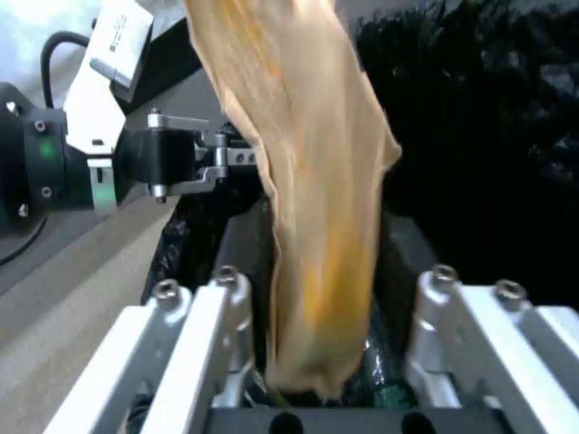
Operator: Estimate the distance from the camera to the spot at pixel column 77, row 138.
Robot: The spot at pixel column 77, row 138 sits 0.172 meters from the camera.
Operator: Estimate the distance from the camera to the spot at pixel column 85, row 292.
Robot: The spot at pixel column 85, row 292 sits 0.646 meters from the camera.
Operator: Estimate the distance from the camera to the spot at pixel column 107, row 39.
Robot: The spot at pixel column 107, row 39 sits 0.188 meters from the camera.
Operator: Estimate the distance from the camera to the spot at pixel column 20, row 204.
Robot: The spot at pixel column 20, row 204 sits 0.164 meters from the camera.
